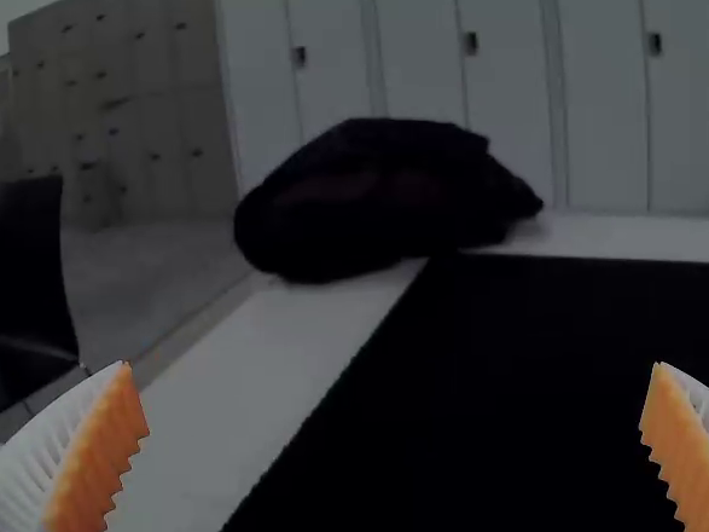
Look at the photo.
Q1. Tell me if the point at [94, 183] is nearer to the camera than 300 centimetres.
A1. No.

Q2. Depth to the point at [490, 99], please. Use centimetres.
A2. Estimated at 351.9 centimetres.

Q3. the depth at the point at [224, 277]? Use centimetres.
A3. Maybe 348.8 centimetres.

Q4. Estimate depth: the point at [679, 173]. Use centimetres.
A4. Roughly 326.8 centimetres from the viewpoint.

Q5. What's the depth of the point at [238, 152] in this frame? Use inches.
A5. 165.7 inches or so.

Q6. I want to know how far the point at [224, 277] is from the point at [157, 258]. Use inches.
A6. 28.7 inches

